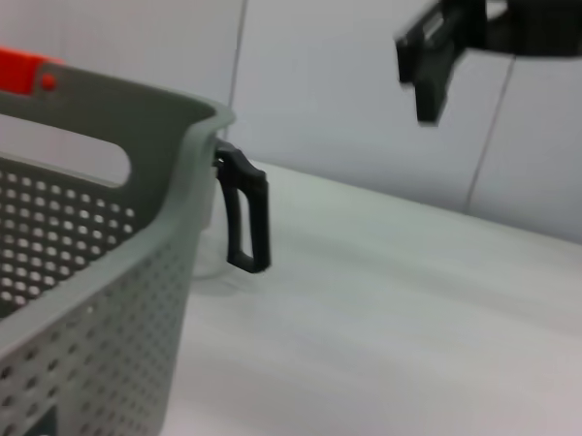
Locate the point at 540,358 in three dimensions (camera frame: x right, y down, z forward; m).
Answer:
(0.212, 0.120, 0.504)

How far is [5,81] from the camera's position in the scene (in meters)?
0.342

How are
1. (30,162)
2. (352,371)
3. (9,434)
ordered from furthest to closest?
(352,371)
(30,162)
(9,434)

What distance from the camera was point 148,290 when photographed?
0.247 meters

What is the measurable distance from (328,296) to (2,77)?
0.321 m

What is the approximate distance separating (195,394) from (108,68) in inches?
14.72

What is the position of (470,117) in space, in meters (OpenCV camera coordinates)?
(0.252, -0.141, 0.833)

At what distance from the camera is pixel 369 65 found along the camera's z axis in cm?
84.4

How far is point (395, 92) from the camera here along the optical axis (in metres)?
0.847

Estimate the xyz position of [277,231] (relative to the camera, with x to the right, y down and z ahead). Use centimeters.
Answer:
(-1.5, 1.5, 67.1)

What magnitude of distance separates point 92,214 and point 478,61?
62.6 centimetres

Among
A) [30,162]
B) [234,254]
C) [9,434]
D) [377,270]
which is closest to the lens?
[9,434]

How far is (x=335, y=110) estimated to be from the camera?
87.7 cm

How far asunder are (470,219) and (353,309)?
38.1 centimetres

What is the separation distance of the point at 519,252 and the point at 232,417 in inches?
19.80

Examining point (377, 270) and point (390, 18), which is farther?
point (390, 18)

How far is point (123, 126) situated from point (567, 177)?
27.07 inches

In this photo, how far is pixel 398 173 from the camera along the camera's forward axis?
0.884 metres

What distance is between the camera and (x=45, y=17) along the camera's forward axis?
512mm

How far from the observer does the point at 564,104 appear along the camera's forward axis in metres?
0.798

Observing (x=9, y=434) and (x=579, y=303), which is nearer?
(x=9, y=434)

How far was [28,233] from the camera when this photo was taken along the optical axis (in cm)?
36.5

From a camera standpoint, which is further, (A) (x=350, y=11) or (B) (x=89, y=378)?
(A) (x=350, y=11)
